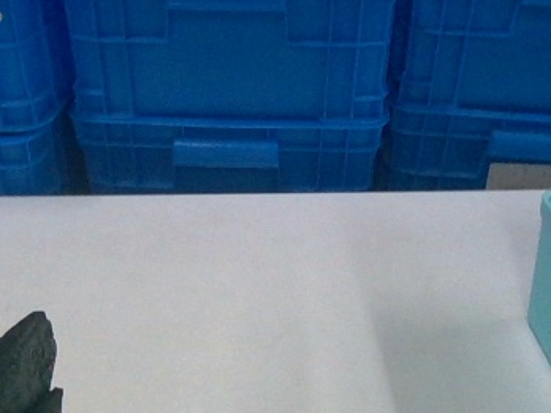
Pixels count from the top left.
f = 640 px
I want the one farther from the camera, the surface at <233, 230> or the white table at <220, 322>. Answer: The surface at <233, 230>
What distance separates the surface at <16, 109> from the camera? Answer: 56.6 cm
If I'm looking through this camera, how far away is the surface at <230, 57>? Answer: 58.4 cm
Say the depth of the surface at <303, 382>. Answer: 41.5 cm
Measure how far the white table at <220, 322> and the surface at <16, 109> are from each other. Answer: 27.7 cm
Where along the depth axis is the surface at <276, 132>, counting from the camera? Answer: 62.4 cm
